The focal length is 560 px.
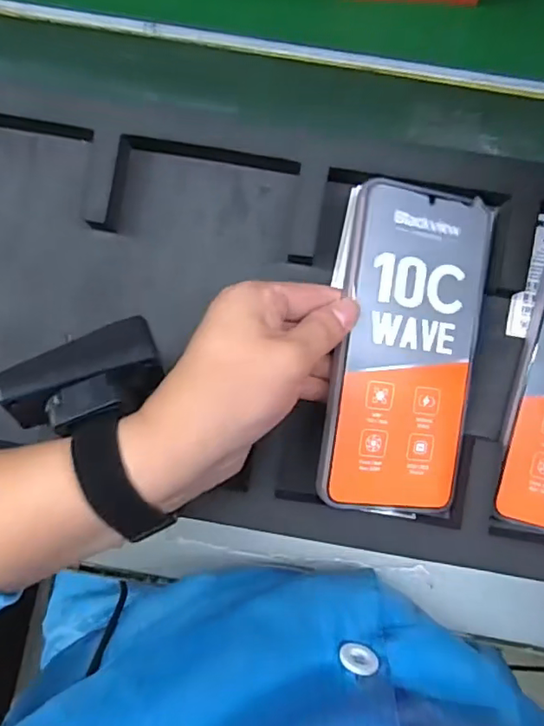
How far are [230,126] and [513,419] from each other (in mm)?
234

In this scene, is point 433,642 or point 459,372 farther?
point 433,642

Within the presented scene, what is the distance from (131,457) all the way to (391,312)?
154 millimetres

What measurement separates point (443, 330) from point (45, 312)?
9.02 inches

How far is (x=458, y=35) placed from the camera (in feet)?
1.967

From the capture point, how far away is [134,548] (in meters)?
0.396

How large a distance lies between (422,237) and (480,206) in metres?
0.040

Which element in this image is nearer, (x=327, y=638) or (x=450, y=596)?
(x=327, y=638)

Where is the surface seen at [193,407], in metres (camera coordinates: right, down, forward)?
(-0.033, 0.019, 0.235)

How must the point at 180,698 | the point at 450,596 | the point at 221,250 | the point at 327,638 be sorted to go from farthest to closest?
the point at 450,596 → the point at 221,250 → the point at 327,638 → the point at 180,698

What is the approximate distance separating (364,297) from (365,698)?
186 millimetres

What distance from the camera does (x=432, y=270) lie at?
0.993 ft

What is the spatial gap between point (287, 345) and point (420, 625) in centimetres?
21.5

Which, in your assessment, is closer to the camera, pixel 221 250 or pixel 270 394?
pixel 270 394

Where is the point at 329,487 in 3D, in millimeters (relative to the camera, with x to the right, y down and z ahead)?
(30, 65, 292)

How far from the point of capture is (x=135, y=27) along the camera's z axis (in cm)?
41.8

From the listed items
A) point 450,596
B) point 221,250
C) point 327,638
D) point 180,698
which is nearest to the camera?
point 180,698

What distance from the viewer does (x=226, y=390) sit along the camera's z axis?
23.7cm

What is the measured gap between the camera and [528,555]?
296 millimetres

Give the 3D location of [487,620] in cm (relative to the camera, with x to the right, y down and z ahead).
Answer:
(15.3, 18.3, 39.6)

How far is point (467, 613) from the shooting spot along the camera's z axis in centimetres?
39.5

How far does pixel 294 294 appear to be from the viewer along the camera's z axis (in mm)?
283

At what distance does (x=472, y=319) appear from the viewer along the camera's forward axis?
1.020 feet
